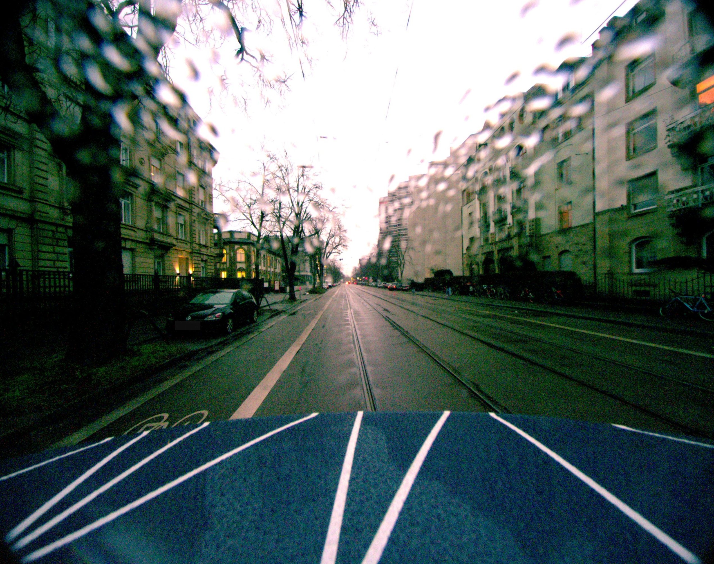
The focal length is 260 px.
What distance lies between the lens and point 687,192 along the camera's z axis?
11599mm

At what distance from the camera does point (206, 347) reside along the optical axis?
284 inches

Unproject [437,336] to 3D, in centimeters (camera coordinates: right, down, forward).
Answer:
(239, 162, 755)

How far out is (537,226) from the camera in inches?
874

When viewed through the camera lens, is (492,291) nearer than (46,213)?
No

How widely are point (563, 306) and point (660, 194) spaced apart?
8583 mm

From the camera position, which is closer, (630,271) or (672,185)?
(672,185)

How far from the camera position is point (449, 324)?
9389 mm

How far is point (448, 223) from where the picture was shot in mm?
43594

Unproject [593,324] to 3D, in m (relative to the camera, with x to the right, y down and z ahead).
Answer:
(8.41, 1.53, 8.97)

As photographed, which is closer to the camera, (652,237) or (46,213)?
(46,213)

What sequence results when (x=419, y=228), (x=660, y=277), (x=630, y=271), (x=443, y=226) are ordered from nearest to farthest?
(x=660, y=277), (x=630, y=271), (x=443, y=226), (x=419, y=228)

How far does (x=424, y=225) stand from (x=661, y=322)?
5896 cm

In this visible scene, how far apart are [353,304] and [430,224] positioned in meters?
39.2

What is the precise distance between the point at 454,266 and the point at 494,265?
47.9ft

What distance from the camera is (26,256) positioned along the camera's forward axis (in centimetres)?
1206

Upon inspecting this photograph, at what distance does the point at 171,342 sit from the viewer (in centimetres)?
779

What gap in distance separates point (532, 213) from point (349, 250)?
38.3 meters

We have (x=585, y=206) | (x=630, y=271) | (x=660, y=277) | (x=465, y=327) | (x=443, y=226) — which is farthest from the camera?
(x=443, y=226)

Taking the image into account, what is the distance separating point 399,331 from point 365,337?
1.36m

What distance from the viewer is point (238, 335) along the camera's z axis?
8.88 m

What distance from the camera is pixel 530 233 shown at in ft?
76.1

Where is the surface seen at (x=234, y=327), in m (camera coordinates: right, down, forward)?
(-4.19, 1.55, 8.80)
